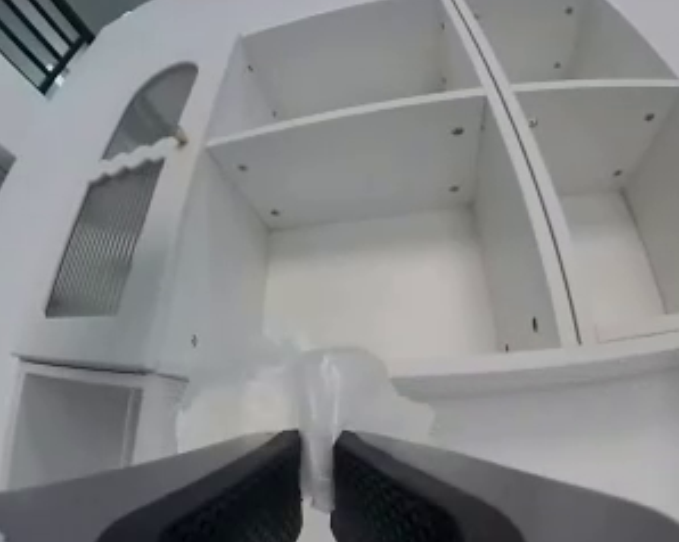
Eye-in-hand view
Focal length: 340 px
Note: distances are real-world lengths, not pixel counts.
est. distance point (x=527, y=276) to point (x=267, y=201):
421 millimeters
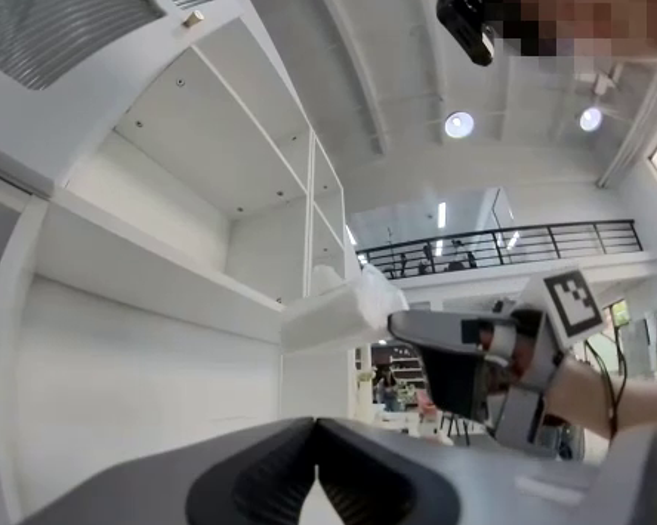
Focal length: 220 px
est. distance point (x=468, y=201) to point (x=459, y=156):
1212 millimeters
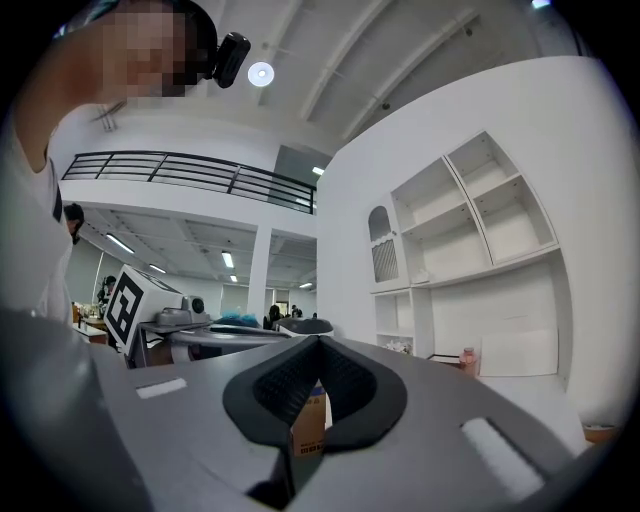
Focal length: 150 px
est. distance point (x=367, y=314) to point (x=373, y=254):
590 millimeters
